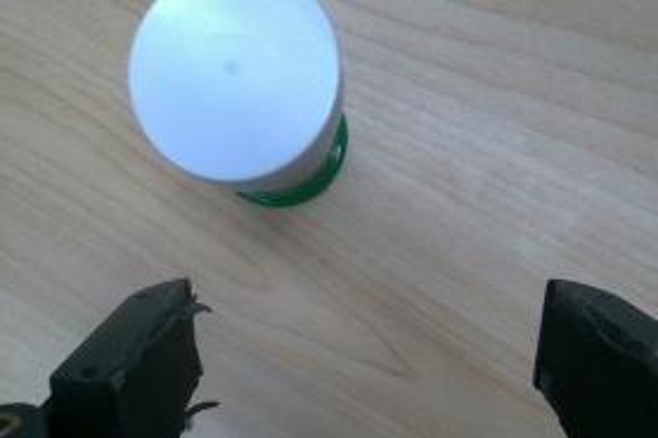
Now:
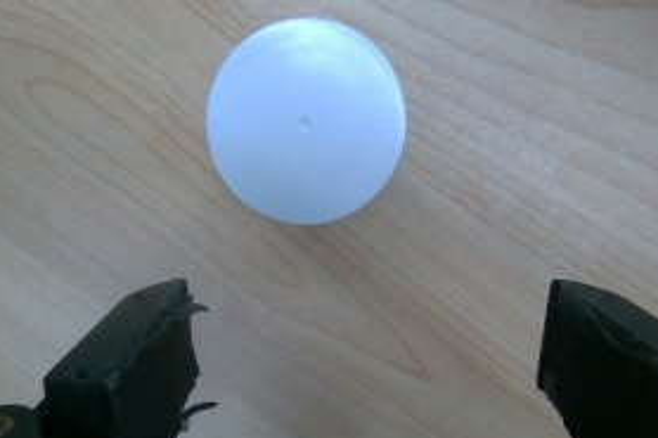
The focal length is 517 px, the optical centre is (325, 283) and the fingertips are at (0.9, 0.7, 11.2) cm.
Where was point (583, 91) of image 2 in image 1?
[542, 57]
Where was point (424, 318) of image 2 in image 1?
[403, 311]
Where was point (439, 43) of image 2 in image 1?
[388, 24]
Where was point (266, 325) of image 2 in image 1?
[233, 333]
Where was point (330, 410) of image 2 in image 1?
[310, 424]
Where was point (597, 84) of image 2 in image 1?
[556, 48]
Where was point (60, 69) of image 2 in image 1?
[11, 86]
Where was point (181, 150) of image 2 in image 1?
[135, 154]
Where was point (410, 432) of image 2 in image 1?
out of view
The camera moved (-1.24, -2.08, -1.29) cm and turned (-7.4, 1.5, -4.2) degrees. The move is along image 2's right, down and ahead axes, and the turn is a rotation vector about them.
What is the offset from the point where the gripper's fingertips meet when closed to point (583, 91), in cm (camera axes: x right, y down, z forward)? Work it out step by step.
Same point in image 1: (542, 57)
Lens distortion: small
Corrected for the turn = (542, 57) rotated by (7.4, -1.5, 4.2) degrees = (559, -7)
Parallax in y = -7 - 91 = -98 px
Pixels from centre = -7 - 283 = -290 px
Depth = (focal length * move down - pixels from centre * move ahead) / parallax = (517 * (-2.08) - (-290) * (-1.29)) / (-98) = (-1075.36 - 374.1) / (-98) = -1449.46 / (-98) = 14.8 cm
Right of the camera: about 7.5 cm
Down from the camera: about -5.6 cm
Offset = (right, down, depth) - fingertips = (7.5, -5.6, 14.8) - (0.9, 0.7, 11.2) = (6.6, -6.3, 3.6) cm
Between the fingers? no
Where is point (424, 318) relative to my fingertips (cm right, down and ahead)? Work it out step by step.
Same point in image 1: (403, 311)
Lens distortion: small
Corrected for the turn = (403, 311) rotated by (7.4, -1.5, 4.2) degrees = (389, 249)
Parallax in y = 249 - 318 = -69 px
Pixels from centre = 249 - 283 = -34 px
Depth = (focal length * move down - pixels from centre * move ahead) / parallax = (517 * (-2.08) - (-34) * (-1.29)) / (-69) = (-1075.36 - 43.86) / (-69) = -1119.22 / (-69) = 16.2 cm
Right of the camera = (x - centre x) * depth / focal length = (424 - 325) * 16.2 / 517 = 3.1 cm
Down from the camera = (y - centre y) * depth / focal length = (318 - 283) * 16.2 / 517 = 1.1 cm
Offset = (right, down, depth) - fingertips = (3.1, 1.1, 16.2) - (0.9, 0.7, 11.2) = (2.2, 0.4, 5.0) cm
Between the fingers? no
